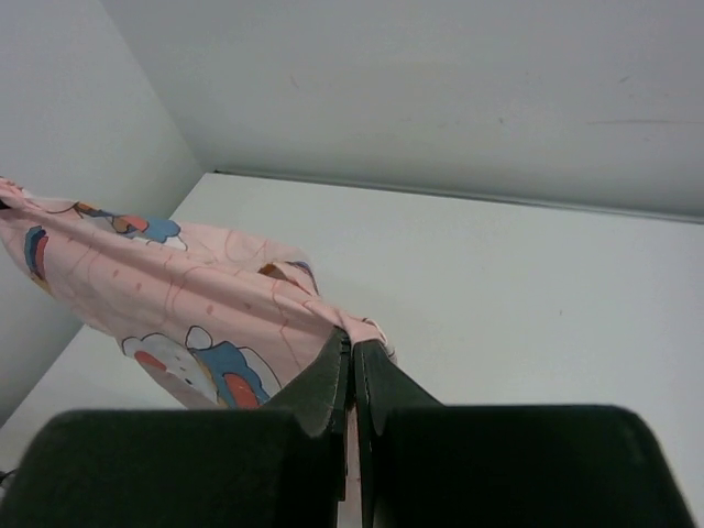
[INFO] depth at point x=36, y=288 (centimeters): 79.8
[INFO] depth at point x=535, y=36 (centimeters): 61.4
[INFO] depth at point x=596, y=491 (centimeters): 3.0
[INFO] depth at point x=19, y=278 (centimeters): 77.0
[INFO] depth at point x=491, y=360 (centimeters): 61.7
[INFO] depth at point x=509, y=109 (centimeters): 71.3
